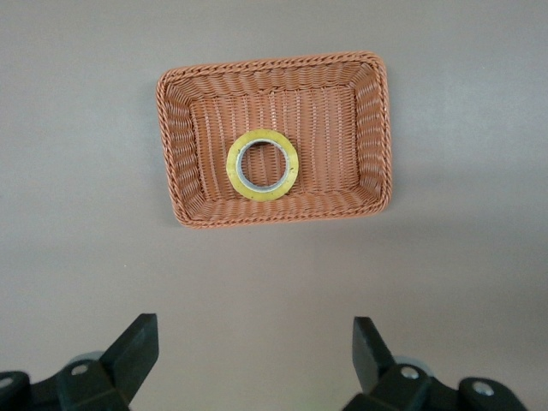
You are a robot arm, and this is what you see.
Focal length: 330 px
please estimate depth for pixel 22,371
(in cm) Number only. 64.6
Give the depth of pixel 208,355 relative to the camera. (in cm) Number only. 63.8
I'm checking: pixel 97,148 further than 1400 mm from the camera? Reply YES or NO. NO
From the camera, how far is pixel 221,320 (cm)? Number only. 62.5
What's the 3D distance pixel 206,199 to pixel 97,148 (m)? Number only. 0.208
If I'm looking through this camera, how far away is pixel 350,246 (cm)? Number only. 59.8
